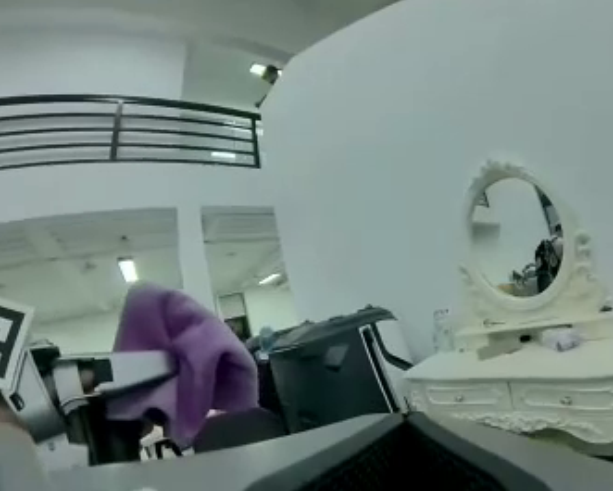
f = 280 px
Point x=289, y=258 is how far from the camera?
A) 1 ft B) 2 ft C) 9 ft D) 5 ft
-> C
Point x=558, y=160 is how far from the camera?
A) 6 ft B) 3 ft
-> B
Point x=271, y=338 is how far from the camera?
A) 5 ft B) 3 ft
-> A
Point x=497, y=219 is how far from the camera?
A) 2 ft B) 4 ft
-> B
